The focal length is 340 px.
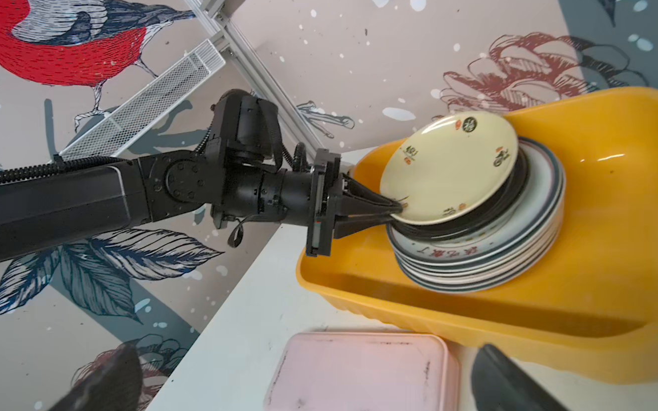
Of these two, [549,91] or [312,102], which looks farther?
[312,102]

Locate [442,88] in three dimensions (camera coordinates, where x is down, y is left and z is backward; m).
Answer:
(-0.180, -0.183, -0.543)

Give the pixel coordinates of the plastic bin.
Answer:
[637,206]

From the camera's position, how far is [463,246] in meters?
0.323

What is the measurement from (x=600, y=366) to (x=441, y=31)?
1.366 ft

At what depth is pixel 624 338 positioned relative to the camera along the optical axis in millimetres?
201

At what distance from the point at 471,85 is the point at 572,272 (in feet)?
1.001

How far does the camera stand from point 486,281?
31.9cm

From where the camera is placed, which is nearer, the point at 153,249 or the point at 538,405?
the point at 538,405

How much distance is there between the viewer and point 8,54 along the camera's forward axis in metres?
0.493

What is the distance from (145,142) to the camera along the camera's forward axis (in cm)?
62.3

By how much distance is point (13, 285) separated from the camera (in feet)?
1.671

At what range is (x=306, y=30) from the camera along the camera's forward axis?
605 mm

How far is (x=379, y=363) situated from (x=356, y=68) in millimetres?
466

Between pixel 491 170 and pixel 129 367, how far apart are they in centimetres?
34.0

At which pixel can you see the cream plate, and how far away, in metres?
[449, 176], 0.385 metres

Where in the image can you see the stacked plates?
[484,259]

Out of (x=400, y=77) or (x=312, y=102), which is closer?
(x=400, y=77)

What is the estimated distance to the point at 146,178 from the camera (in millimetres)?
289

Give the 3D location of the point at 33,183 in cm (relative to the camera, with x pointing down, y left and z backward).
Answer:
(-1.6, 22.9, -24.3)
